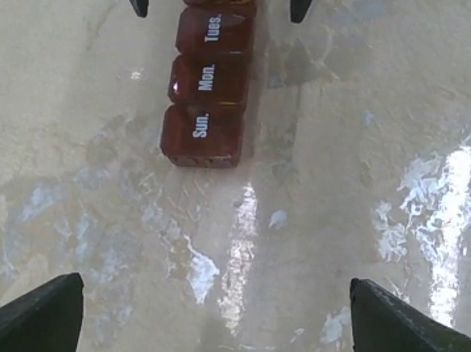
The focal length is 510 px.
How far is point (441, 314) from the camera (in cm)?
23.5
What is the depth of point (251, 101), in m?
0.275
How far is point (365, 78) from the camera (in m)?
0.270
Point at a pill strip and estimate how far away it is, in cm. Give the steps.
Pixel: (215, 33)
Edge pixels: (179, 23), (253, 34)
Span in the image = sqrt((253 - 179)^2 + (34 - 23)^2) = 75 px
True span: about 4.0 cm
Distance from the camera = focal length * true span / span in the image = 510 * 4.0 / 75 = 27.2 cm
